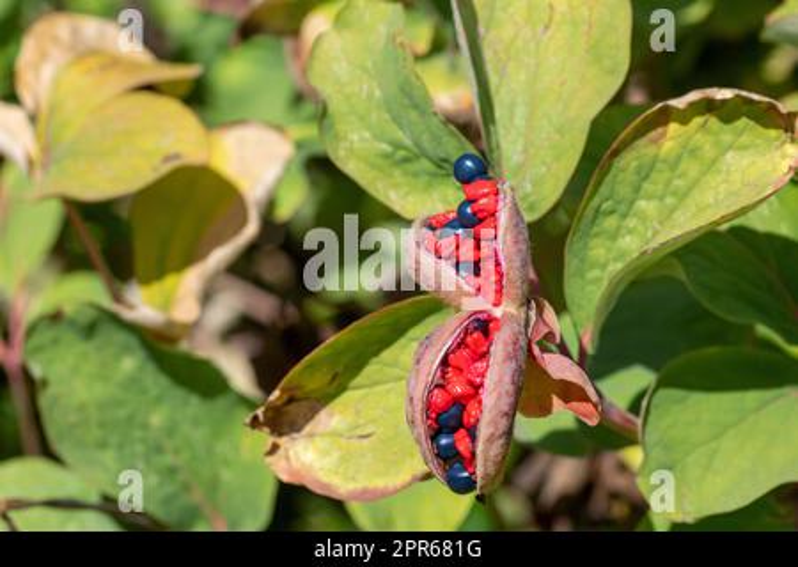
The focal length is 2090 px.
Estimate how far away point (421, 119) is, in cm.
48.8
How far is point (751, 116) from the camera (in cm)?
45.3
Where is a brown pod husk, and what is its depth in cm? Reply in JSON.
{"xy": [492, 392], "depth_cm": 40.9}
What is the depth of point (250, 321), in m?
0.732
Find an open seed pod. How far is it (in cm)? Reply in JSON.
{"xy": [469, 396], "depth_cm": 42.3}
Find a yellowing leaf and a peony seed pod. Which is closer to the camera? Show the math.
Yellowing leaf: pixel (203, 220), depth ≈ 58.9 cm
Peony seed pod: pixel (470, 337), depth ≈ 42.4 cm
Comparison: 42.4 < 58.9
Closer: peony seed pod
